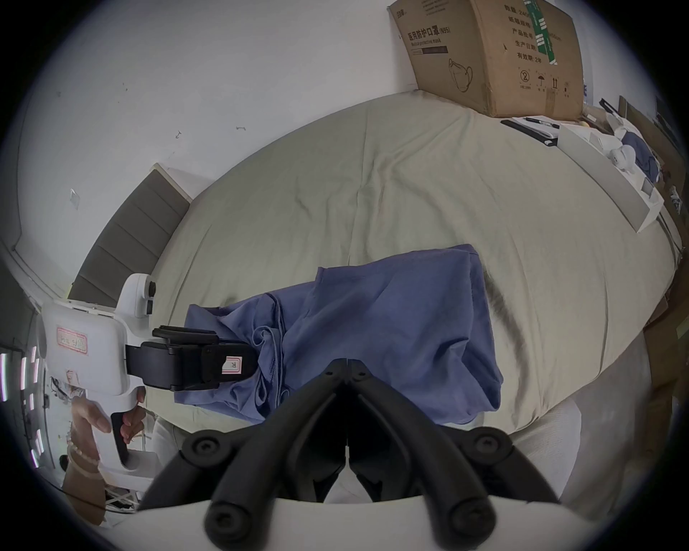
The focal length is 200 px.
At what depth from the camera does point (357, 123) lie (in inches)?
21.85

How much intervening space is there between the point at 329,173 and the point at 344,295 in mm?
316

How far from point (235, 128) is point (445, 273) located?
3.920 ft

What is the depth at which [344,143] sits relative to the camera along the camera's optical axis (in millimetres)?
485

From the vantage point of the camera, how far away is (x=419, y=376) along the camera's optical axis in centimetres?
14.1

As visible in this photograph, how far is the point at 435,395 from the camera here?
0.421ft

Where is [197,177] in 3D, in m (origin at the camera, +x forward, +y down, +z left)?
(0.952, -0.612, 0.909)

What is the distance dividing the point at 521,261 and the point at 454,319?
0.409 feet

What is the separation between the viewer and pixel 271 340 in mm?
215

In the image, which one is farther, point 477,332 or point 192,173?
point 192,173

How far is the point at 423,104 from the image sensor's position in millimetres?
514

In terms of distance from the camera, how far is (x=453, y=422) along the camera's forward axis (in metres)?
0.120

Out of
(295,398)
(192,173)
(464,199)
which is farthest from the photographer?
(192,173)

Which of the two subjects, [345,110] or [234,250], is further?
[345,110]

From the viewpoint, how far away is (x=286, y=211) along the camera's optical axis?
38.9 cm

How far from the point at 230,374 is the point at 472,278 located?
0.237 m

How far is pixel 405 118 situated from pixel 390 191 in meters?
0.385

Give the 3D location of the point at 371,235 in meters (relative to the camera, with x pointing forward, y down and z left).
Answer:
(0.268, -0.054, -0.037)

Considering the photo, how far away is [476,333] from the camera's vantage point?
0.142m

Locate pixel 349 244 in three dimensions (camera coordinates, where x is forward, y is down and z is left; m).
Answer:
(0.276, -0.042, -0.007)

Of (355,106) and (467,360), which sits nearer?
(467,360)

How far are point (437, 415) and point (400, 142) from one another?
49.1 centimetres

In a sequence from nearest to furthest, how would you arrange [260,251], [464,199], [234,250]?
[464,199]
[260,251]
[234,250]
